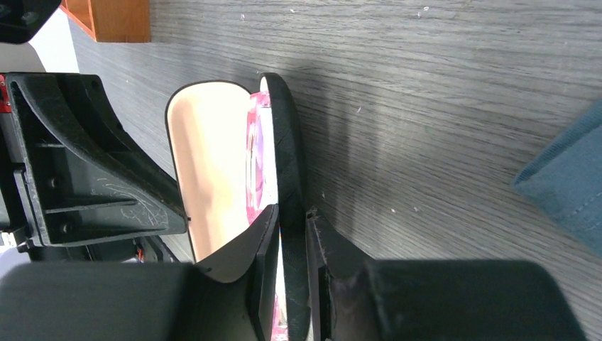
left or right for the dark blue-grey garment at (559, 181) Right
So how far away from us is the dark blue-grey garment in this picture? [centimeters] Approx. 9.0 centimeters
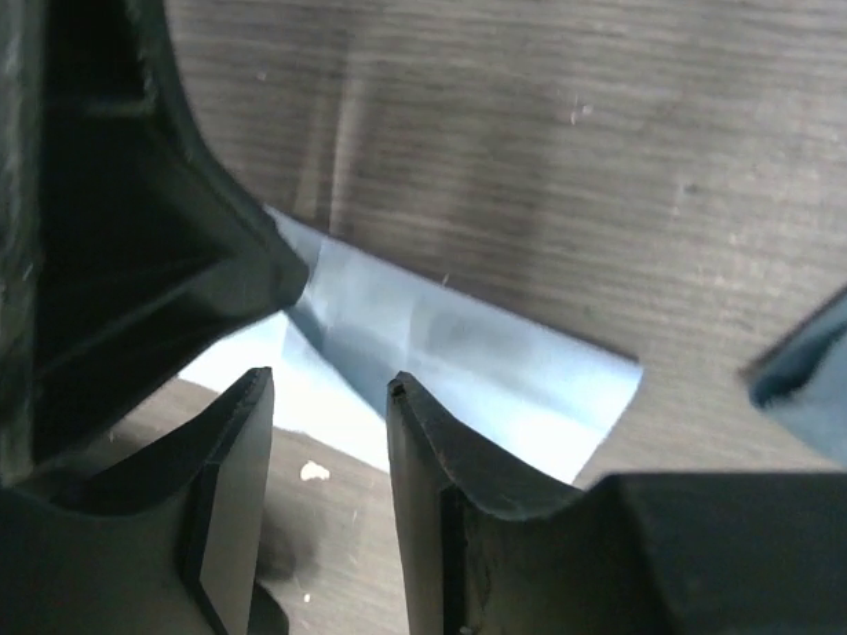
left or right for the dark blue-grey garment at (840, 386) Right
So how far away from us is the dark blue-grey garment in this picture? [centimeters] Approx. 11.8 centimeters
